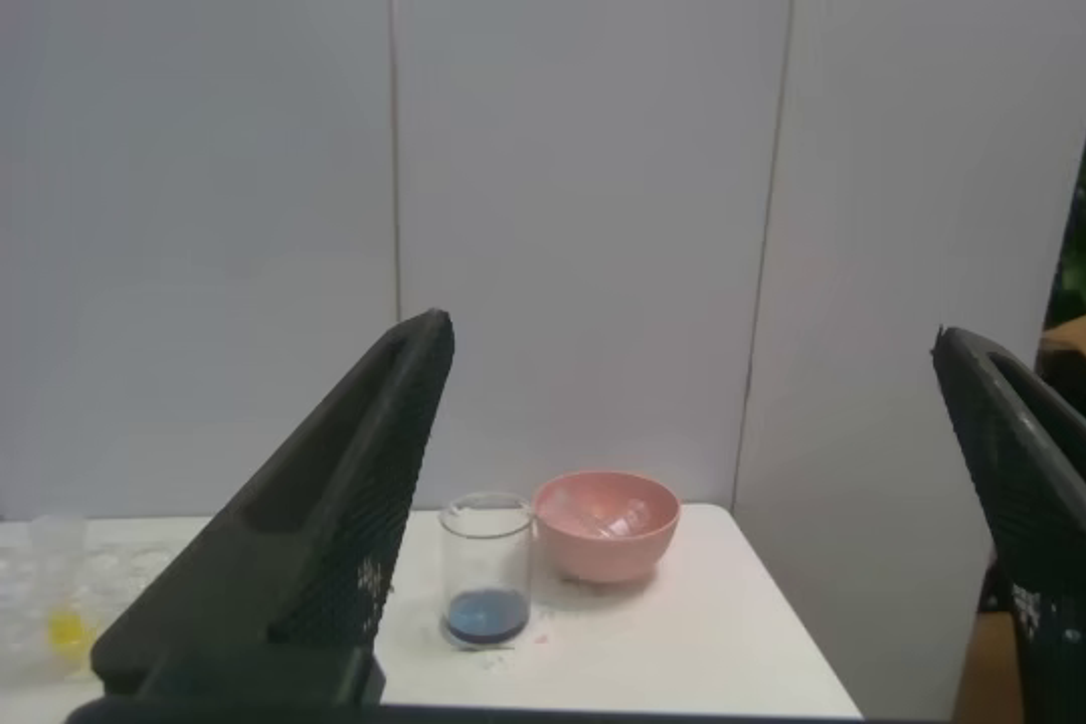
[request] Figure out the length of the container at pixel (485, 574). A rough figure will do.
[reply] 13 centimetres
[request] how wide the container at pixel (485, 574) is? A rough figure will do.
[reply] 7 centimetres
[request] Please tell me the depth of the container at pixel (485, 574) as seen from the camera. A rough figure will do.
[reply] 53 centimetres
